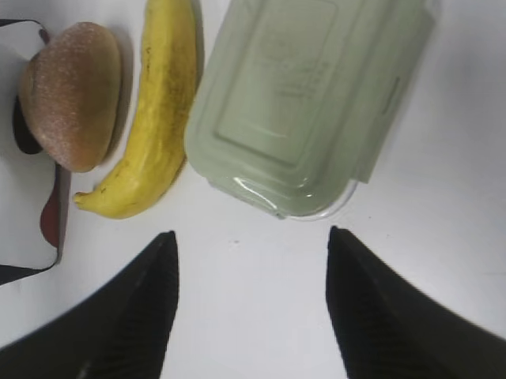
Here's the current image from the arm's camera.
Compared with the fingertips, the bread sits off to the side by 4.8 inches to the left.
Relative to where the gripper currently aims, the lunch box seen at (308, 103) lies 1.2 inches to the right and 1.1 inches up.
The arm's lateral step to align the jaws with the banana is 2.3 inches to the left.
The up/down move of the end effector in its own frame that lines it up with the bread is 0.4 inches up.
